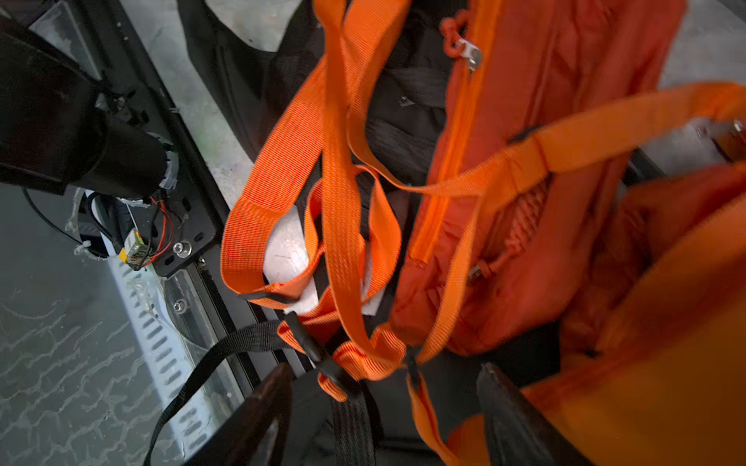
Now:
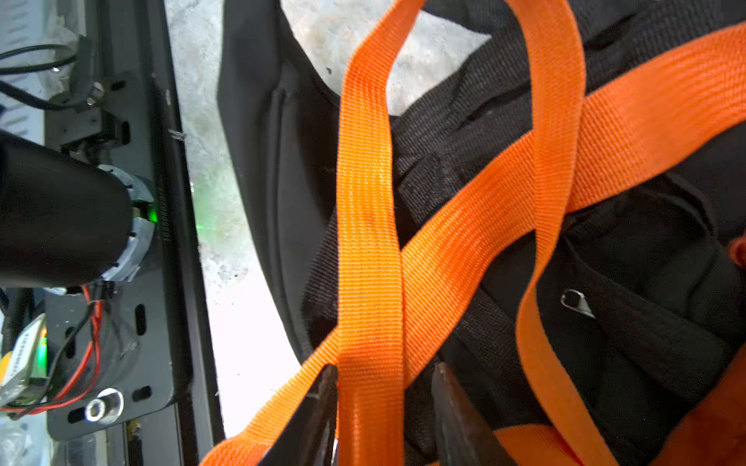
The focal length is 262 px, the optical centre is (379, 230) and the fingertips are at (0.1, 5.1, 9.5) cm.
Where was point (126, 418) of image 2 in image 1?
[195, 252]
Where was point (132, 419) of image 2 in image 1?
[198, 255]
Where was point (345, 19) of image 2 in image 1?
[253, 8]
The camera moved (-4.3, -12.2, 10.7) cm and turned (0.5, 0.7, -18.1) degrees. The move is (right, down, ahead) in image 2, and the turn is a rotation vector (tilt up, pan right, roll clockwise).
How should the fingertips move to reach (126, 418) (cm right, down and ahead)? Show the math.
In image 1: (195, 252)
Lens distortion: small
With the camera's turn undone = (195, 252) rotated by (-0.5, -0.7, 18.1) degrees = (192, 195)
Parallax in y = 195 − 418 = -223 px
Pixels from centre = 195 − 230 = -35 px
Depth = (focal length × move down − pixels from centre × move ahead) ÷ parallax = (262 × (-12.2) − (-35) × 10.7) ÷ (-223) = (-3196.4 − (-374.5)) ÷ (-223) = -2821.9 ÷ (-223) = 12.7 cm
Right of the camera ≈ -12.3 cm
Down from the camera ≈ 8.6 cm
Offset = (right, down, depth) − fingertips = (-12.3, 8.6, 12.7) − (0.1, 5.1, 9.5) = (-12.4, 3.5, 3.2) cm
Would the fingertips close on that exact spot? no
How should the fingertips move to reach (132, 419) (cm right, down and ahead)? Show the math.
In image 1: (198, 255)
Lens distortion: small
With the camera's turn undone = (198, 255) rotated by (-0.5, -0.7, 18.1) degrees = (194, 199)
Parallax in y = 199 − 419 = -220 px
Pixels from centre = 199 − 230 = -31 px
Depth = (focal length × move down − pixels from centre × move ahead) ÷ parallax = (262 × (-12.2) − (-31) × 10.7) ÷ (-220) = (-3196.4 − (-331.7)) ÷ (-220) = -2864.7 ÷ (-220) = 13.0 cm
Right of the camera ≈ -12.4 cm
Down from the camera ≈ 8.8 cm
Offset = (right, down, depth) − fingertips = (-12.4, 8.8, 13.0) − (0.1, 5.1, 9.5) = (-12.5, 3.7, 3.5) cm
Would the fingertips close on that exact spot? no
